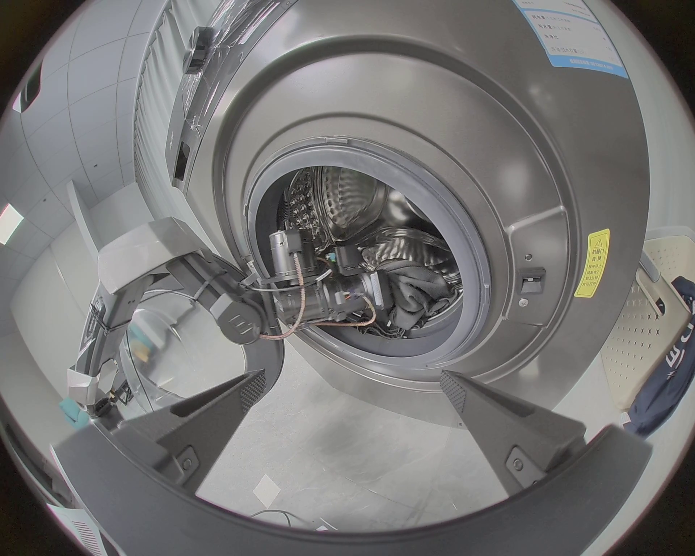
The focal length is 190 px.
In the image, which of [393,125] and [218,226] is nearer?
[393,125]

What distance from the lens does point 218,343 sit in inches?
12.65

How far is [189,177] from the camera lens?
0.24 m

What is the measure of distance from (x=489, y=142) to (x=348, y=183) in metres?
0.42

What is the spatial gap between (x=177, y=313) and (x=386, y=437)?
1.897ft

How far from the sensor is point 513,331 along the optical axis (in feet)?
0.45

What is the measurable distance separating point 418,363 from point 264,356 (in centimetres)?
30.4

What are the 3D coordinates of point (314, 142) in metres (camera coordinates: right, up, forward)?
(-0.025, 0.104, 0.125)

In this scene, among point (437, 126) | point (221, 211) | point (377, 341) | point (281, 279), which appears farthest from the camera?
point (377, 341)

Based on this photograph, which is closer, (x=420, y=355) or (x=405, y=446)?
(x=420, y=355)

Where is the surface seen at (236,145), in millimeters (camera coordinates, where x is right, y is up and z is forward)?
(-124, 149, 165)

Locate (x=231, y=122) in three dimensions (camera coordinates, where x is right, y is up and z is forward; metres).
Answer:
(-0.120, 0.161, 0.140)

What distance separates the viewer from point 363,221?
1.621 ft

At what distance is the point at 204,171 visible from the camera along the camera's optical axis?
205mm

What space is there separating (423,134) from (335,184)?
42.1cm

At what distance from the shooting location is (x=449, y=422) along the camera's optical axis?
335 millimetres

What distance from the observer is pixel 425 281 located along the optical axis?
10.16 inches

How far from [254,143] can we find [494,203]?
0.22 meters

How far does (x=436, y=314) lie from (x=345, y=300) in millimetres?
149

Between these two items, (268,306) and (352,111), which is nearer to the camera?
(352,111)

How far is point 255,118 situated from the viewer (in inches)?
5.24

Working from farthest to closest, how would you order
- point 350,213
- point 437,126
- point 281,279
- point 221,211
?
1. point 350,213
2. point 221,211
3. point 281,279
4. point 437,126

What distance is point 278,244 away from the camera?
0.21 m
